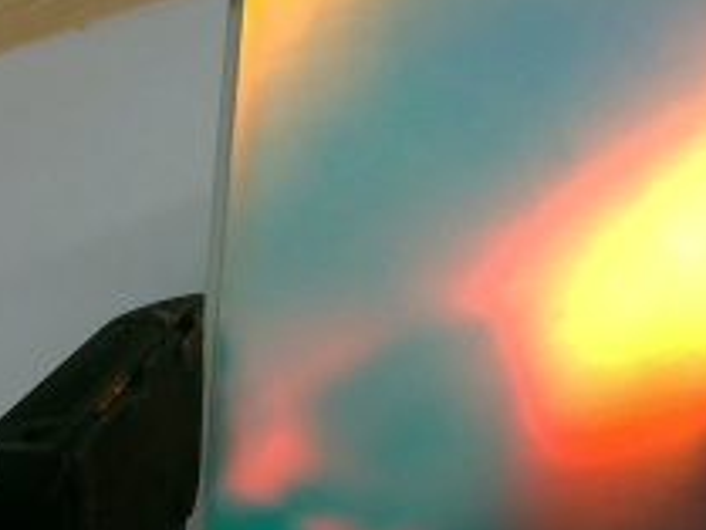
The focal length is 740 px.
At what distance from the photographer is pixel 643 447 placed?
78mm

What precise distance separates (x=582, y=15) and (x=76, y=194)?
222 mm

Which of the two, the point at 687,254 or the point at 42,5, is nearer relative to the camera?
the point at 687,254

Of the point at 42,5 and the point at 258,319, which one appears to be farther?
the point at 42,5

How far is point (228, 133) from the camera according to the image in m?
0.09

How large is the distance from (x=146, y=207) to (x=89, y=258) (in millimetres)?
26

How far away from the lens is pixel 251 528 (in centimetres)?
8.0

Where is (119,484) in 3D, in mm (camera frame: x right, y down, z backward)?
(-22, 21, -71)

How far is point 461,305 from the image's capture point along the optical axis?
0.266ft

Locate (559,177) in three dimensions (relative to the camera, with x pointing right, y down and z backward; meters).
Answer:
(0.024, -0.010, -0.083)

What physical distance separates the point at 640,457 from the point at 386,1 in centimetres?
6.1

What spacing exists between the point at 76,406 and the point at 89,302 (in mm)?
179

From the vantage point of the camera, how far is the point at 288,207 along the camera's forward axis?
3.36 inches

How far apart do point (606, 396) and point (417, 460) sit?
0.02 meters

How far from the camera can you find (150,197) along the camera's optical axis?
0.874ft

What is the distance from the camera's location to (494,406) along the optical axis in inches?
3.15

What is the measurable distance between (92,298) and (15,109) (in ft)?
0.34

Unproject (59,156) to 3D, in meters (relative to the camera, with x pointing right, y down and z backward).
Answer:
(-0.107, -0.039, -0.283)

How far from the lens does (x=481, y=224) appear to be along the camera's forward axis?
0.08 m

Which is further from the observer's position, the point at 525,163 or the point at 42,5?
the point at 42,5

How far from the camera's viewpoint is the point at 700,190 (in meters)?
0.08
